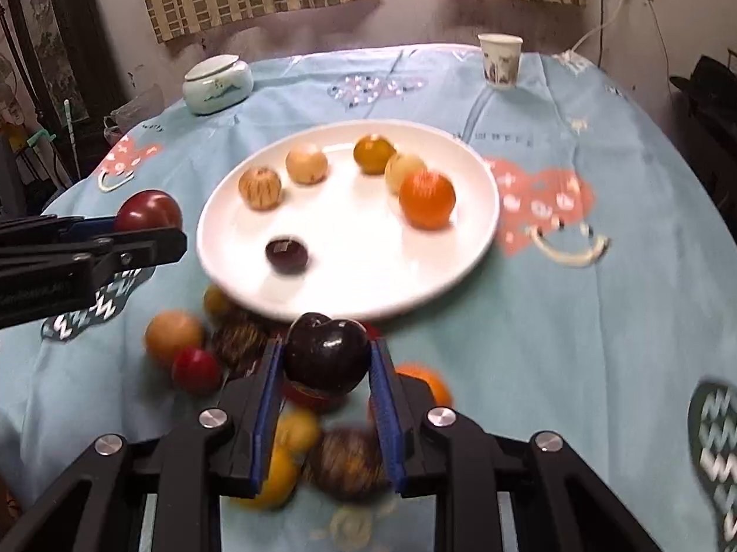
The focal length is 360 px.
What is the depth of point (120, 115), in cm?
98.4
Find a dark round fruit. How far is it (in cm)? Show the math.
Location: (286, 255)
Opposite edges: (267, 259), (308, 253)
Size in the image = √((308 - 267)² + (259 - 253)²) = 41 px
True size ≈ 3.0 cm
Depth = focal length · true size / size in the image = 360 · 3.0 / 41 = 26.3 cm
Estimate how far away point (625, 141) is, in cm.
30.5
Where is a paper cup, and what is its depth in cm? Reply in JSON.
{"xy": [501, 49], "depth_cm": 42.9}
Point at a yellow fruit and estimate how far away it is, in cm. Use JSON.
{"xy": [299, 427], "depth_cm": 17.9}
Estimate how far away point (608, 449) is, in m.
0.137
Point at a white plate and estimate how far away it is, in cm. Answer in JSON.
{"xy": [370, 266], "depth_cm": 27.1}
